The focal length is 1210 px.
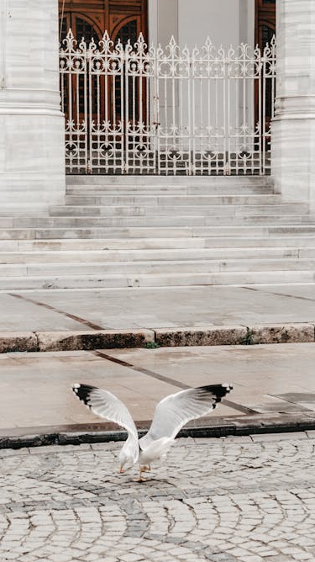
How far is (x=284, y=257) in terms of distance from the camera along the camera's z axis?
1544 cm

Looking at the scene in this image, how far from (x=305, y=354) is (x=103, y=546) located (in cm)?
534

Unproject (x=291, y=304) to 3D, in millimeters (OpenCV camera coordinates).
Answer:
(1364, 245, 12328)

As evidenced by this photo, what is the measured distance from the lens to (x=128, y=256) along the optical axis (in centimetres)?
1494

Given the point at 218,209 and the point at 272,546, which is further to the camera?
the point at 218,209

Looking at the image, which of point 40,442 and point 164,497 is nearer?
point 164,497

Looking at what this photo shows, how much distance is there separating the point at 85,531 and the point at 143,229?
35.3 ft

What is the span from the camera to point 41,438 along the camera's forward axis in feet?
22.1

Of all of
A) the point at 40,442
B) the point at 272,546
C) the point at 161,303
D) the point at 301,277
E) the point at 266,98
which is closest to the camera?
the point at 272,546

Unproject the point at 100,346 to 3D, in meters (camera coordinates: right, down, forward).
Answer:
(-0.48, 0.55, 10.18)

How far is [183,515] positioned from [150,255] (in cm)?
985

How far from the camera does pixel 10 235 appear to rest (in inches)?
593

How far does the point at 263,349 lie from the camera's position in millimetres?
10201

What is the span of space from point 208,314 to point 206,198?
5589 millimetres

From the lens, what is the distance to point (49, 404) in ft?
25.2

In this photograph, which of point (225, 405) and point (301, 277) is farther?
point (301, 277)

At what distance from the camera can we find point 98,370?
29.8 feet

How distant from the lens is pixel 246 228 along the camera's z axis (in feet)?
52.3

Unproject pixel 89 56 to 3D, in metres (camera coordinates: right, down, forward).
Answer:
(-0.98, -3.21, 17.39)

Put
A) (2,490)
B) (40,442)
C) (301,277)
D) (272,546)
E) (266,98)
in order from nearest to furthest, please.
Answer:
(272,546)
(2,490)
(40,442)
(301,277)
(266,98)

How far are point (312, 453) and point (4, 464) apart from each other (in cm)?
165

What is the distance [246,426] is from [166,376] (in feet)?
5.87

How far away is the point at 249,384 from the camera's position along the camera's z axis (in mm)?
8431
